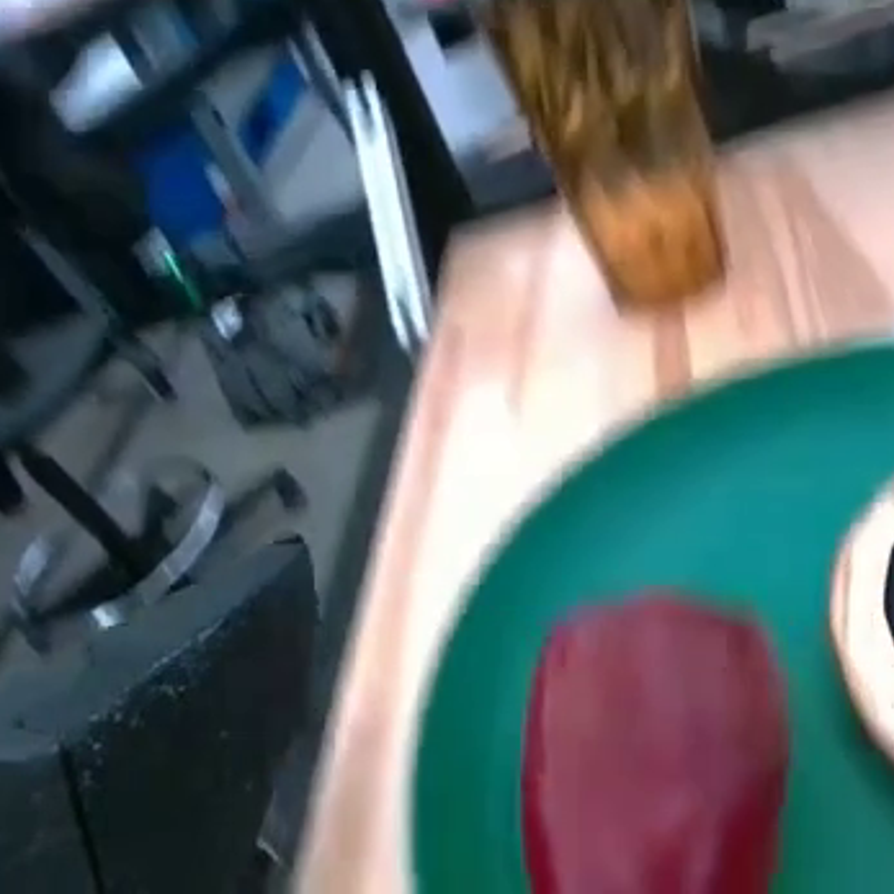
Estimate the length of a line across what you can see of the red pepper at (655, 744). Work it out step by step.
Physical size ~ 5.9 cm
Edge pixels: (526, 744), (789, 744)
Size in pixels = 789 - 526 = 263 px
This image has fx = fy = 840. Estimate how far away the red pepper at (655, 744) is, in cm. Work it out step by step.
Depth = focal length * physical size / size in pixels = 840 * 5.9 / 263 = 18.8 cm
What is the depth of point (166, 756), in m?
0.069
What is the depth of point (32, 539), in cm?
218.0
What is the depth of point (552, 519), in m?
0.277
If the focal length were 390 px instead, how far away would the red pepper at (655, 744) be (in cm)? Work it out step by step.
Depth = focal length * physical size / size in pixels = 390 * 5.9 / 263 = 8.7 cm
